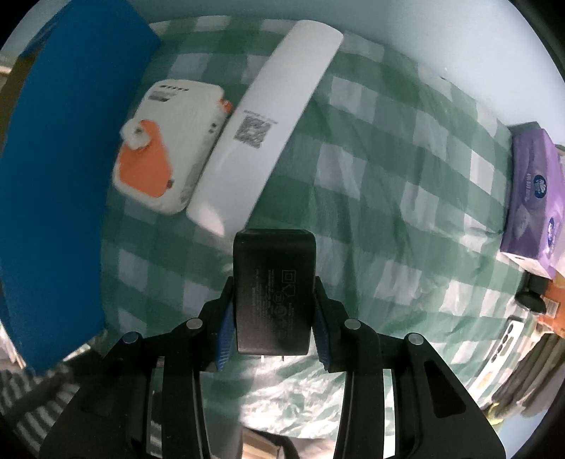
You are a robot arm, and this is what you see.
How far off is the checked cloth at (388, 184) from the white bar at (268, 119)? Roughly 9.0 centimeters
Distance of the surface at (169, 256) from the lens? Roughly 15.1 centimeters
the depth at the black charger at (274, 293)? Roughly 9.9 centimeters
